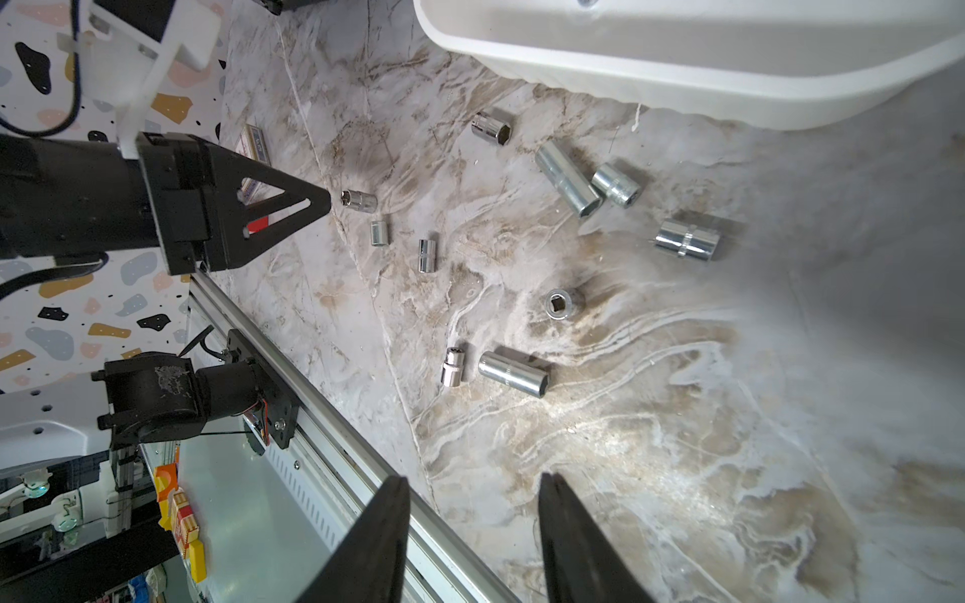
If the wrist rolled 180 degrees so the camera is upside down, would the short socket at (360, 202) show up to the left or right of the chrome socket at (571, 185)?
right
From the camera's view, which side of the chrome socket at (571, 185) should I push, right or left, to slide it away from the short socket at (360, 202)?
left
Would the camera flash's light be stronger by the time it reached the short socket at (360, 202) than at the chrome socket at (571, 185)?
no
